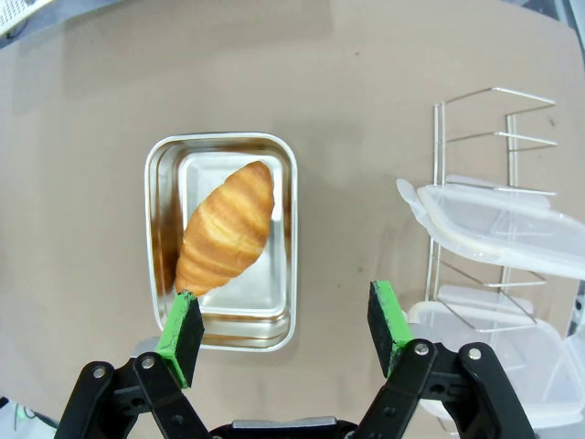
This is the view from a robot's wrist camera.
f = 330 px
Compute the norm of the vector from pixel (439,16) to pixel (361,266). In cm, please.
It comes to 28.4 cm.
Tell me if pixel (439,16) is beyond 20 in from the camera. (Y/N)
N
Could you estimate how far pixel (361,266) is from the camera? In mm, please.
Pixel (361,266) sits about 319 mm away.
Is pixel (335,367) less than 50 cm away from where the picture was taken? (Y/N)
Y
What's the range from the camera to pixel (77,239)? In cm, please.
About 33.9 cm.
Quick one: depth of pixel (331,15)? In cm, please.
29.6 cm.
